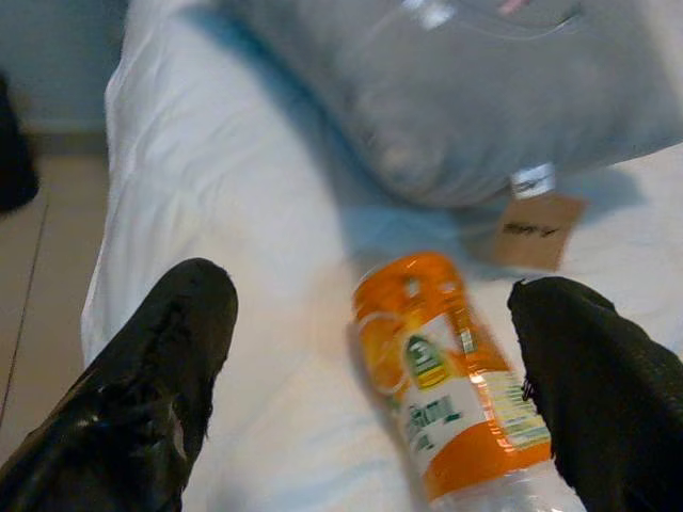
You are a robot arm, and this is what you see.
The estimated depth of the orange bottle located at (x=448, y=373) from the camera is 0.173 m.
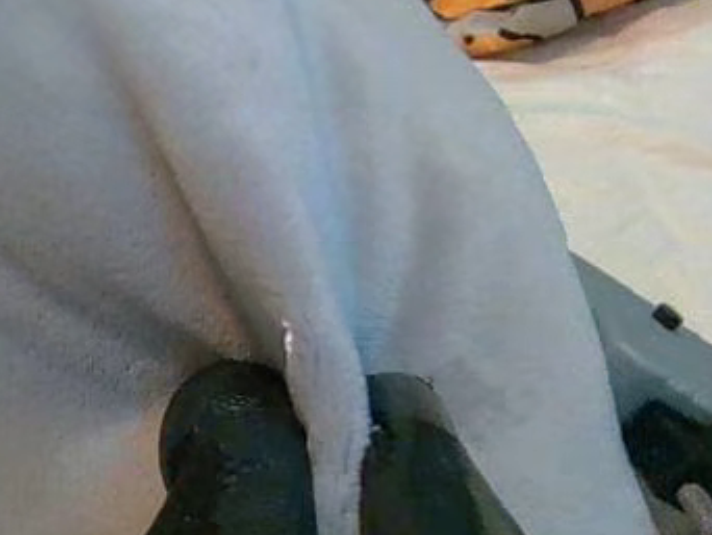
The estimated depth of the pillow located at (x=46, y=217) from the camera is 0.098 m.
